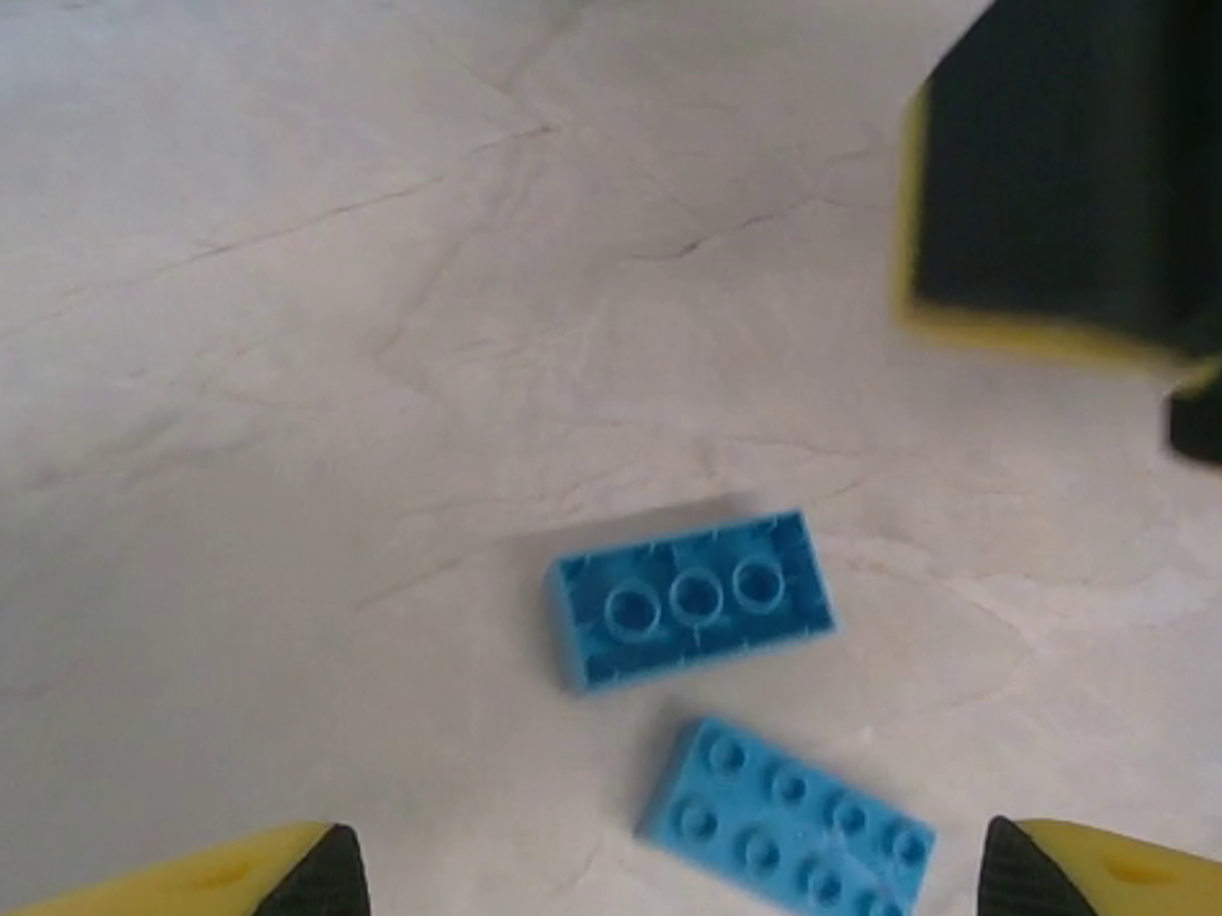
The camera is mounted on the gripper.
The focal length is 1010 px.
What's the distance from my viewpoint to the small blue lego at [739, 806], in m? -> About 0.229 meters
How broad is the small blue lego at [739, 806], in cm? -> About 3.1 centimeters
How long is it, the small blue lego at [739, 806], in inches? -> About 2.6 inches
